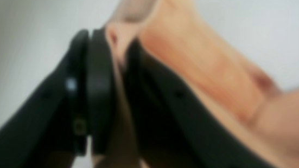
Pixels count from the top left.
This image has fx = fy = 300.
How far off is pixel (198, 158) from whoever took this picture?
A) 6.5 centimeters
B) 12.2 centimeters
A
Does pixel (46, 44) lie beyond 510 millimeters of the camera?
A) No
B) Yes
A
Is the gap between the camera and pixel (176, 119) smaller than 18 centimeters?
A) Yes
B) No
A
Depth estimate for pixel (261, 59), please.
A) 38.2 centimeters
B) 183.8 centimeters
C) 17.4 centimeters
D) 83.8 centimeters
A
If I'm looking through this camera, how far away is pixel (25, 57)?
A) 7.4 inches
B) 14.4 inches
B
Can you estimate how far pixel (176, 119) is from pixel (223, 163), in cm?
1.7 centimeters.
